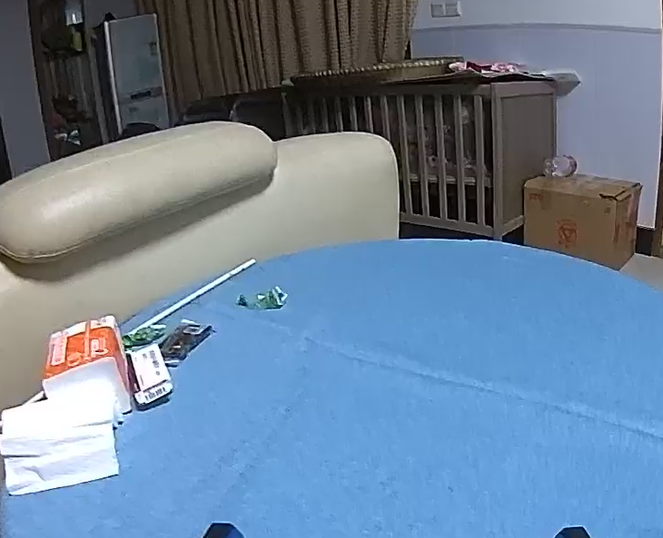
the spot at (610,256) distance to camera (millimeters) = 2170
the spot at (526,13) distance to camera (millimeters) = 2468
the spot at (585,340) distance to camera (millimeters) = 594
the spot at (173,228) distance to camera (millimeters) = 867
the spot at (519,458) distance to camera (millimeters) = 424
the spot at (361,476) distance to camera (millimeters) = 430
